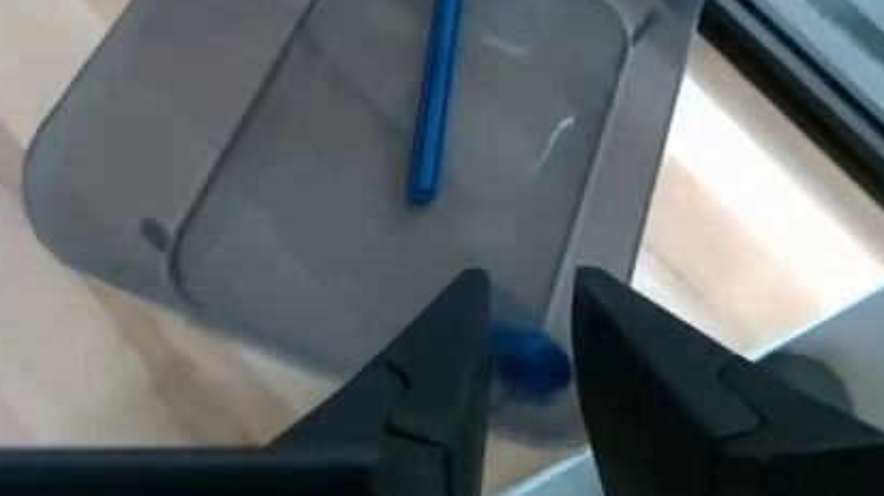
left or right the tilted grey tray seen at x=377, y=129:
Left
